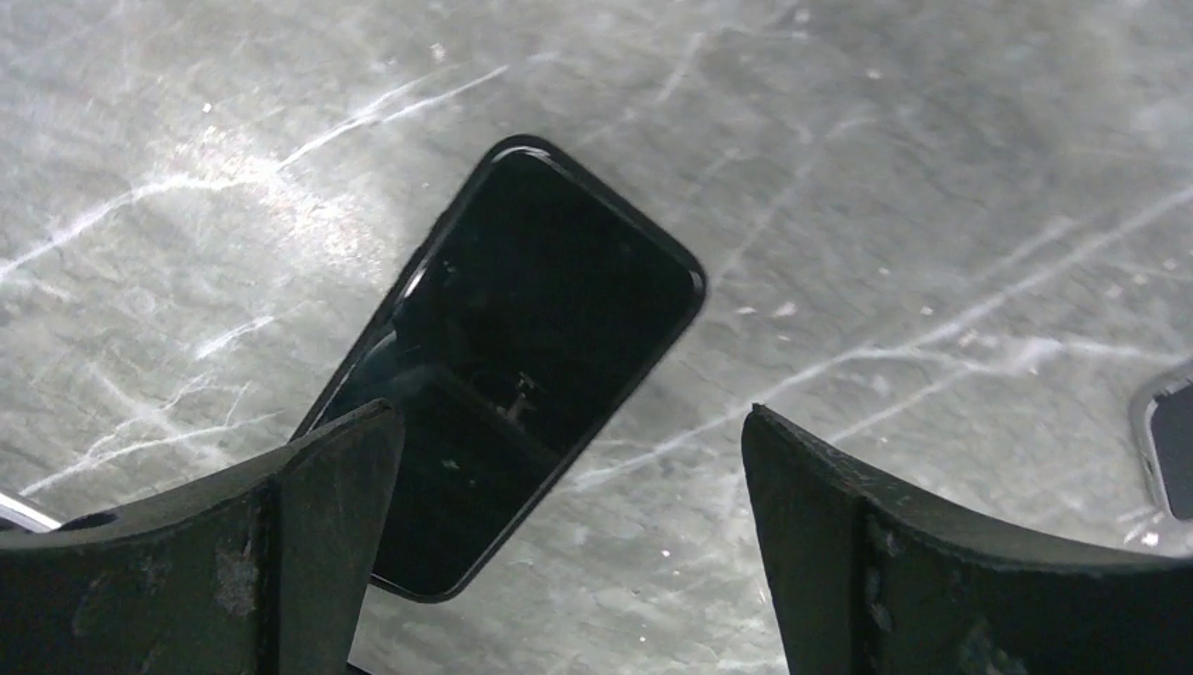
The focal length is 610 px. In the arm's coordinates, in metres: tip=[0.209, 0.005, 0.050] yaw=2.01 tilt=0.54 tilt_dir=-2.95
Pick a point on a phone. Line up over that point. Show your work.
Phone: at (545, 298)
Where the gripper would land: (558, 358)
Error right in the image ≈ -0.004 m
Error up in the image ≈ 0.018 m
Image right, in the arm's axes = (cos(yaw), sin(yaw)) = (cos(2.01), sin(2.01)) = (-0.425, 0.905)
Image up, in the arm's axes = (-sin(yaw), cos(yaw)) = (-0.905, -0.425)
Move = error right × image right + error up × image up = -0.004 × (-0.425, 0.905) + 0.018 × (-0.905, -0.425) = (-0.015, -0.011) m
Goal = tip + move = (0.209, 0.005) + (-0.015, -0.011) = (0.194, -0.006) m
Distance to move = √((-0.015)² + (-0.011)²) = 0.019 m
Lined up to begin with (within 0.02 m)? 0.019 < 0.02, so yes
